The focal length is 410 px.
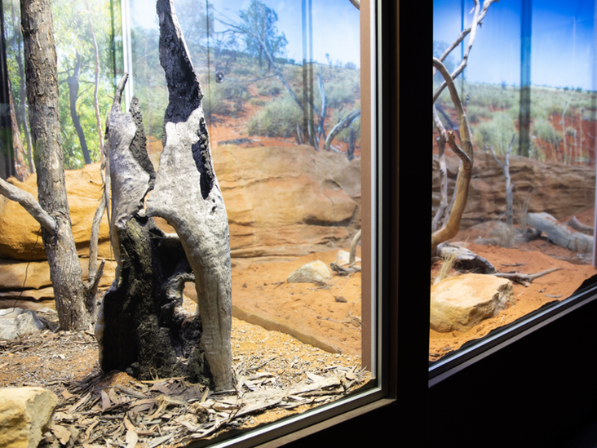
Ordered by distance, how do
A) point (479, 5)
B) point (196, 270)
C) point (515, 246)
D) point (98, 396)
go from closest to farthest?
point (98, 396) → point (196, 270) → point (479, 5) → point (515, 246)

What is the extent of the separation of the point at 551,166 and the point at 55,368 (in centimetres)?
482

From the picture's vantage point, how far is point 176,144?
5.71ft

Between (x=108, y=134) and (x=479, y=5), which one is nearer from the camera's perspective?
(x=108, y=134)

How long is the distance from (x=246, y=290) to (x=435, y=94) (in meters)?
2.37

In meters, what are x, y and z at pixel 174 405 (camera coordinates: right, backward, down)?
(-0.45, -1.55, 0.66)

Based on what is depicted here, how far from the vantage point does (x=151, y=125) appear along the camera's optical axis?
2.00m

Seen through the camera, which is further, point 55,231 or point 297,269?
point 297,269

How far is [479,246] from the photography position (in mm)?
4102

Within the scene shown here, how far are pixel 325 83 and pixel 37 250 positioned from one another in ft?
7.74

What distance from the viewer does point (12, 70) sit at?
141cm

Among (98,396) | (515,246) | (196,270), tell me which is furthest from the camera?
(515,246)

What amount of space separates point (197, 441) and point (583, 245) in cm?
397

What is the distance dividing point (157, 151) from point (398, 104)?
1153 mm

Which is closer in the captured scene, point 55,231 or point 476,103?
point 55,231

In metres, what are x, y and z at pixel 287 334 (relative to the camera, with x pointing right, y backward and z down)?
(-0.06, -2.52, 0.67)

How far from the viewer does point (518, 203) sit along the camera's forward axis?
14.6ft

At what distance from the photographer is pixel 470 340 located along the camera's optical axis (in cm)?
213

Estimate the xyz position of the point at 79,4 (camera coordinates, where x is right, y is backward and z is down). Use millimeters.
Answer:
(-816, -1613, -822)

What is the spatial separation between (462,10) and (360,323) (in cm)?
284

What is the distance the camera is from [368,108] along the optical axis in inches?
59.9

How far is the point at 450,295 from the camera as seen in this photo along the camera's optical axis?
2.96m

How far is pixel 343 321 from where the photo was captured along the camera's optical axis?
8.64ft
